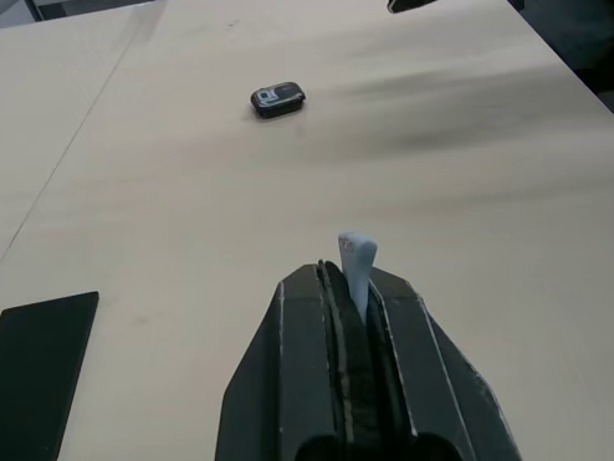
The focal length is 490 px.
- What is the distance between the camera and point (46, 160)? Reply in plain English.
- About 38.8 cm.
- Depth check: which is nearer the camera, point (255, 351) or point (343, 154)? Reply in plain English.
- Closer: point (255, 351)
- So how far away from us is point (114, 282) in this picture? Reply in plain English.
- I'd say 27.1 cm.
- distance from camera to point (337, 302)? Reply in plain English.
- Depth: 7.5 cm.
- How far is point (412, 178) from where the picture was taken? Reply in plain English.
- That's 29.4 cm.
